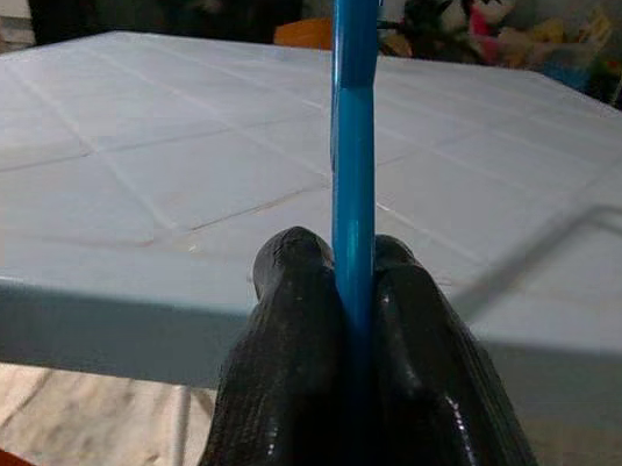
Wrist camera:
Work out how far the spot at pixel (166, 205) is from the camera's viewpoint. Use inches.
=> Roughly 9.6 inches from the viewpoint.
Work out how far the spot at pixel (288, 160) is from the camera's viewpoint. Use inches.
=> Roughly 13.0 inches from the viewpoint.
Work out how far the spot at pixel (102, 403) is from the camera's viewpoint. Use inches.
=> Roughly 39.2 inches from the viewpoint.
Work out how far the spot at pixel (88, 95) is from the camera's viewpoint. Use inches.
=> Roughly 16.6 inches from the viewpoint.
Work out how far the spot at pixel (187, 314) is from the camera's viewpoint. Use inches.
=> Roughly 7.0 inches from the viewpoint.
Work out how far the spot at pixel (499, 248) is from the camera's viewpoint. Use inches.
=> Roughly 9.9 inches from the viewpoint.
